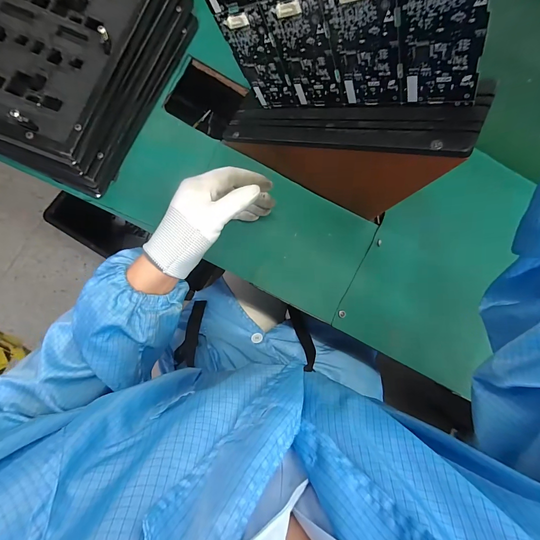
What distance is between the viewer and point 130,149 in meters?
0.366

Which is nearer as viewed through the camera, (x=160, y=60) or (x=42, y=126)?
(x=42, y=126)

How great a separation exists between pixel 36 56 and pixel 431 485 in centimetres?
50.9

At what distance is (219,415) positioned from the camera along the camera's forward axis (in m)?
0.219

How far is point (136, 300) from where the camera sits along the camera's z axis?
282 mm

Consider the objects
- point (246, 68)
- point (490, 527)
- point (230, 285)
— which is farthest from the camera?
point (230, 285)

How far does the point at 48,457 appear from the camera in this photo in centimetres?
16.7

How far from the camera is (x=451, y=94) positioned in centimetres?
23.7

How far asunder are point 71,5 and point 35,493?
444mm

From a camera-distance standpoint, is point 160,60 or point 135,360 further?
point 160,60

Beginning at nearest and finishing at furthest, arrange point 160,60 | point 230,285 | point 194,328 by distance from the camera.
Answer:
point 160,60, point 194,328, point 230,285

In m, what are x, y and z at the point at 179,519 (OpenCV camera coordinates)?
(-0.049, 0.133, 0.155)

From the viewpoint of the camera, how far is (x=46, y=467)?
16.2 cm

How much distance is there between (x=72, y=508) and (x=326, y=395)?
0.188 metres

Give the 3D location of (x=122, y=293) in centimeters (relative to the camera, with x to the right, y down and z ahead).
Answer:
(-14.0, 2.2, 27.6)

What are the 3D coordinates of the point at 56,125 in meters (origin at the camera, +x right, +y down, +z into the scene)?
(-0.217, -0.146, 0.294)

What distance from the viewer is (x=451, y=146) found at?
9.19 inches

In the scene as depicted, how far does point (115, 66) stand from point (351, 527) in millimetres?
436

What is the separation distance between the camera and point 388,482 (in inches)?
7.09

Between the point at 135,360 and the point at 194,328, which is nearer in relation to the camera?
the point at 135,360

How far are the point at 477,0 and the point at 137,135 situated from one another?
0.351 meters

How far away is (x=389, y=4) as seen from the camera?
0.205 m

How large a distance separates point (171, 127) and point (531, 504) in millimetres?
477
